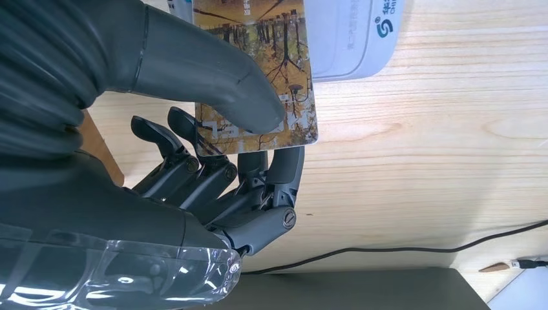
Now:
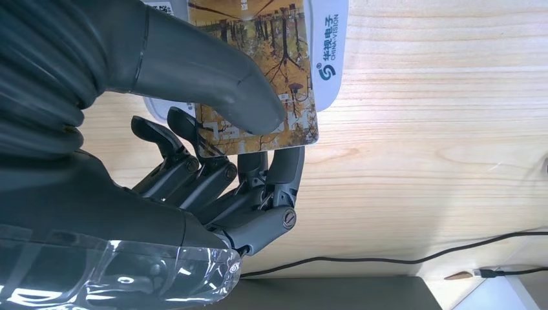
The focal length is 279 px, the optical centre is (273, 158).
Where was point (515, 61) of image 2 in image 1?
out of view
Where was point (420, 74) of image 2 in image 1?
[474, 36]
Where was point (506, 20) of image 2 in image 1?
out of view
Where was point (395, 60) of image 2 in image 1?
[449, 20]
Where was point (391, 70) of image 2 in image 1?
[443, 32]
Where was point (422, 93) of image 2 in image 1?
[474, 58]
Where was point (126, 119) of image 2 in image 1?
hidden
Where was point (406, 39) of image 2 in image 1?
out of view
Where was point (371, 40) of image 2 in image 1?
out of view
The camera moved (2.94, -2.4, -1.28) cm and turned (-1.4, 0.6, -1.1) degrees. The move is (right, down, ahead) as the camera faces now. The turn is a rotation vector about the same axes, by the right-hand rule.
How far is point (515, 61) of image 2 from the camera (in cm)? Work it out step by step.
Same point in image 1: out of view, so can't triangulate
Estimated depth ≈ 18.9 cm
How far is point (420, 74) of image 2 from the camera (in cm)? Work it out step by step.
Same point in image 1: (474, 36)
Lens distortion: small
With the camera's turn undone = (474, 36) rotated by (1.4, -0.6, 1.1) degrees = (474, 33)
Parallax in x = 474 - 420 = 54 px
Pixels from centre = 474 - 273 = 201 px
Depth = (focal length · move right - pixels from centre · move ahead) / parallax = (279 · 2.94 - 201 · (-1.28)) / 54 = (820.26 - (-257.28)) / 54 = 1077.54 / 54 = 20.0 cm
